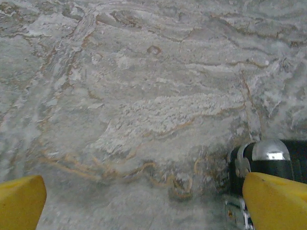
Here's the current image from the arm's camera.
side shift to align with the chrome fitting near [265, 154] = 8 centimeters right
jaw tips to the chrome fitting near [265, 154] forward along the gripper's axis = 3 centimeters
